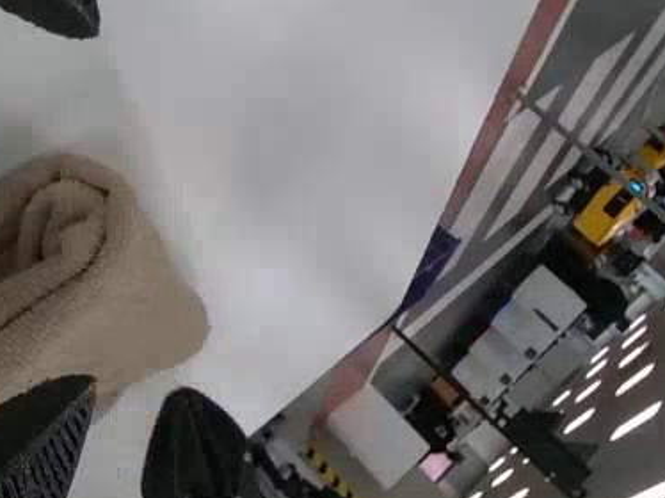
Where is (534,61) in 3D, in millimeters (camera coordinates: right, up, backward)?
(1043, 970, -3501)

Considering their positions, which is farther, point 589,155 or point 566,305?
point 566,305

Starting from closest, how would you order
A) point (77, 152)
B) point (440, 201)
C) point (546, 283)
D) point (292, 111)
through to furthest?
point (77, 152), point (292, 111), point (440, 201), point (546, 283)

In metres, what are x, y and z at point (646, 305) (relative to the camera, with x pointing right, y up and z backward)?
(4.573, -0.818, -9.973)

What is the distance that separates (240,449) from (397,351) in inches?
271.13

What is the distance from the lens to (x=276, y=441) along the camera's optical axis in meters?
3.599

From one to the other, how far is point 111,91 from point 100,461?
15.19 inches

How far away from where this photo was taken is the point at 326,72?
367mm

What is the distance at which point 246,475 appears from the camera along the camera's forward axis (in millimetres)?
416

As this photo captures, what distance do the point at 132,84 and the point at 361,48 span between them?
14.5cm

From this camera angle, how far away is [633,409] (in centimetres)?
790.2

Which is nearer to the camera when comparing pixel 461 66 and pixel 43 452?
pixel 43 452

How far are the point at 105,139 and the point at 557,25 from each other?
3.456 metres

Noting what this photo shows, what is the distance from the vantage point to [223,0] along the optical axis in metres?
0.272

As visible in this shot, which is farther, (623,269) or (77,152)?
(623,269)

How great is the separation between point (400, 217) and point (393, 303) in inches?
11.22

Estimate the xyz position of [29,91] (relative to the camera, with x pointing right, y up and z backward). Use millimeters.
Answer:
(-103, 54, -240)

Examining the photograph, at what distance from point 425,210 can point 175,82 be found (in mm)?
438

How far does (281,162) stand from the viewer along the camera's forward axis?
40.9cm

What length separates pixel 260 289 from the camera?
1.754ft

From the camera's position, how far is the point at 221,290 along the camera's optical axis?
0.485 m

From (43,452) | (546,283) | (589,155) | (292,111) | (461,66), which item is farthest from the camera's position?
(546,283)

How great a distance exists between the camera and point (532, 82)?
12.144 feet
